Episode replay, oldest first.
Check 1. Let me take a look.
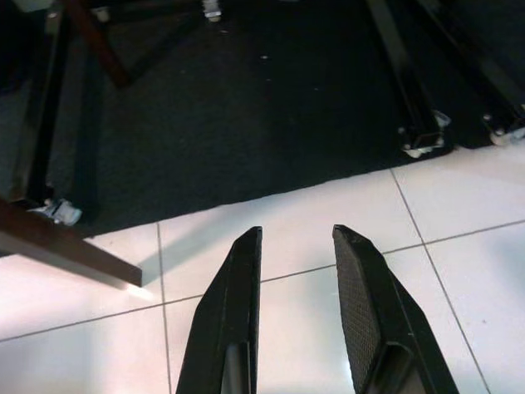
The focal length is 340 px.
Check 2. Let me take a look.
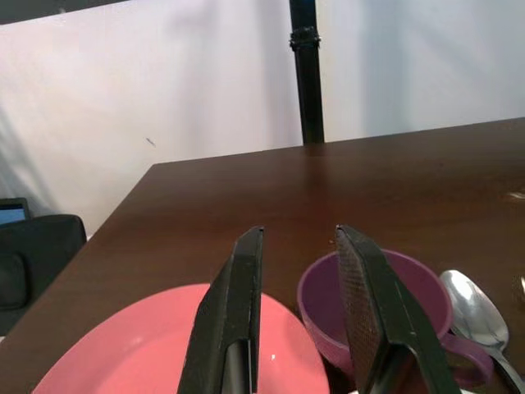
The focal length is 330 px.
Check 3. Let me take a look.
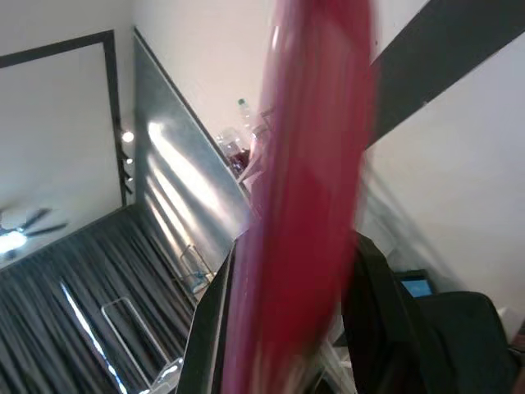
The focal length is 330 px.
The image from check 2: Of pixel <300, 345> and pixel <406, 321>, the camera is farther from pixel <300, 345>.
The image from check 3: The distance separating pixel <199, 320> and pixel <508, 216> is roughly 105.3 cm.
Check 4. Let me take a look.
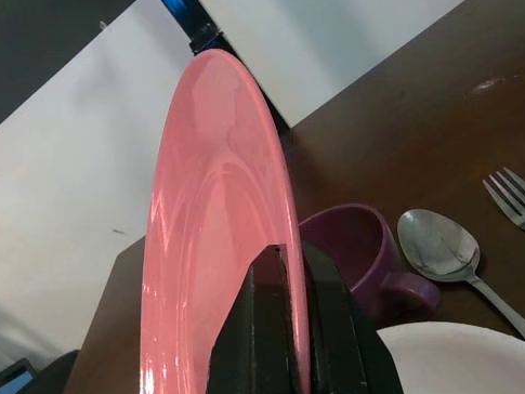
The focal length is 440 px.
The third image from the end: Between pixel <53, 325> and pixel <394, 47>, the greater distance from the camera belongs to pixel <394, 47>.
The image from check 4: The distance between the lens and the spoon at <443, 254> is 27.0 cm.
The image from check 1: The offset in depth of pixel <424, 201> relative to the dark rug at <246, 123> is -12.8 cm.
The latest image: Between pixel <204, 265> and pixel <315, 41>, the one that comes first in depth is pixel <204, 265>.
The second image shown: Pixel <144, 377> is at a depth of 24.6 cm.
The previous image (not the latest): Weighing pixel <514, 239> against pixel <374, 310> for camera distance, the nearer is pixel <374, 310>.
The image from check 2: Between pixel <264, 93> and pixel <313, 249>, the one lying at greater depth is pixel <264, 93>.
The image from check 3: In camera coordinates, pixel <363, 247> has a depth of 8.6 cm.
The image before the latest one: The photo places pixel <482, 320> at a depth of 81.8 cm.
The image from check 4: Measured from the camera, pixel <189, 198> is 20.5 cm away.
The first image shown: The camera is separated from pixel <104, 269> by 58.2 cm.
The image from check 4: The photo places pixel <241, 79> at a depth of 11.2 cm.
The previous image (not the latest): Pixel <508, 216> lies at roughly 88.1 cm from the camera.
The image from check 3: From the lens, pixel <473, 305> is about 83.1 cm away.
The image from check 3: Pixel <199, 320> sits 7.4 cm from the camera.
